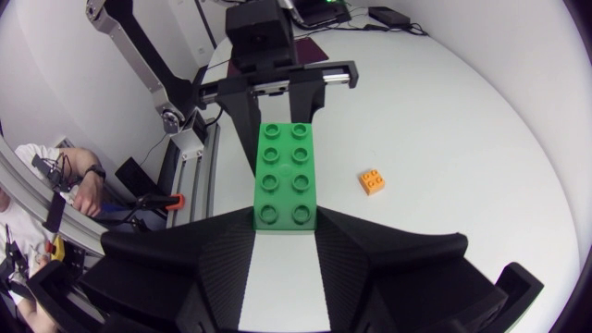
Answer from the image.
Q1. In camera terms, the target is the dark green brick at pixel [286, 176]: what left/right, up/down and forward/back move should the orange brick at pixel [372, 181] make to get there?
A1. left 13.5 cm, up 3.0 cm and back 20.2 cm

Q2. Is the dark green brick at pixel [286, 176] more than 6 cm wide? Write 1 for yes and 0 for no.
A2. 0

